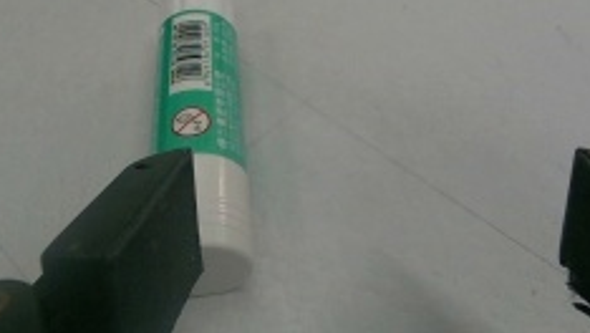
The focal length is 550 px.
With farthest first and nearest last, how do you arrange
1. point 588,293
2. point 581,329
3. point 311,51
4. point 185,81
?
point 311,51
point 185,81
point 581,329
point 588,293

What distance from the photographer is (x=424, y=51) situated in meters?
0.185

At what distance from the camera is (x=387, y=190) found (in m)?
0.152

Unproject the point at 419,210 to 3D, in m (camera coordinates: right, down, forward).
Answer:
(0.034, 0.012, 0.148)

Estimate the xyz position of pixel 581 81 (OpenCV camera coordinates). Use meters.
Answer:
(0.094, -0.028, 0.173)

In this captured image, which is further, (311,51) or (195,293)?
(311,51)

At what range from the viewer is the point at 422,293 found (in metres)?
0.134

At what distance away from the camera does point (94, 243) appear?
67mm

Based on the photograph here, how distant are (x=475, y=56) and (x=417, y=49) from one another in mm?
20

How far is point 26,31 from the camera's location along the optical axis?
0.671 feet

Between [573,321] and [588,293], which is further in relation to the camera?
[573,321]

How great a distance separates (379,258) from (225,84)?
2.44 inches

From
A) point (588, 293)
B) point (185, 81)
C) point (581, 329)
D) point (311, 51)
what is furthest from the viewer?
point (311, 51)

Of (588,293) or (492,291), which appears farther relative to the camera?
(492,291)

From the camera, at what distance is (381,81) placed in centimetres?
17.8

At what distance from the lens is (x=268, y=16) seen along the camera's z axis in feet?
0.661

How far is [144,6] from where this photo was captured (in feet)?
0.687

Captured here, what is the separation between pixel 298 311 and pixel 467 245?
47mm

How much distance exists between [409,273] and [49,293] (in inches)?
3.64

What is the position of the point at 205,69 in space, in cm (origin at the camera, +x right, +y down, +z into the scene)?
(-2.4, -2.6, 15.0)

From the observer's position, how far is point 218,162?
0.133m

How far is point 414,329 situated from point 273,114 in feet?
0.256

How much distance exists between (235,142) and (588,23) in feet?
0.455
